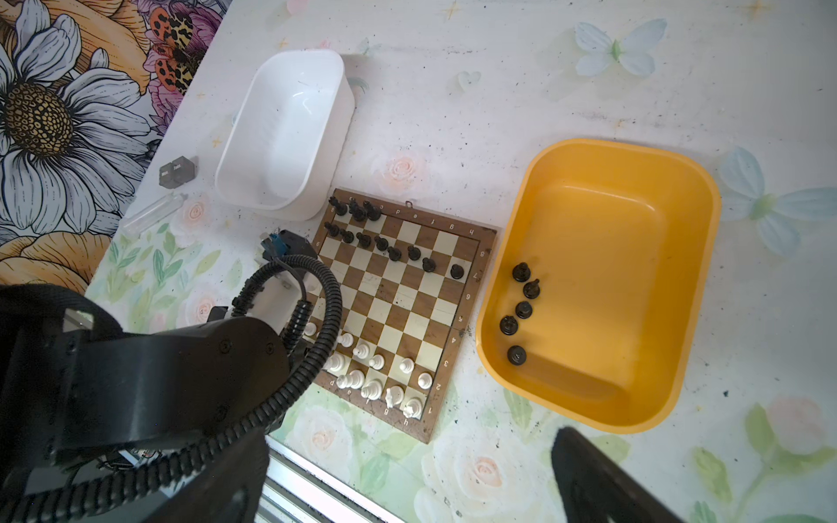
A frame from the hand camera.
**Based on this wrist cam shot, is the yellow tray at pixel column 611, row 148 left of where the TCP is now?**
no

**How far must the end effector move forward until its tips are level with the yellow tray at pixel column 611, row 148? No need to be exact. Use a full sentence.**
Depth-wise, along the approach, the yellow tray at pixel column 611, row 148 lies in front of the fingers by 10 inches.

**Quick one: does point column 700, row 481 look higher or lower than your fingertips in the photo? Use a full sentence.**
Point column 700, row 481 is lower in the photo.

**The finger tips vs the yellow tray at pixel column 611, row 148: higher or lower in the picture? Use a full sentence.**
The finger tips are lower in the picture.

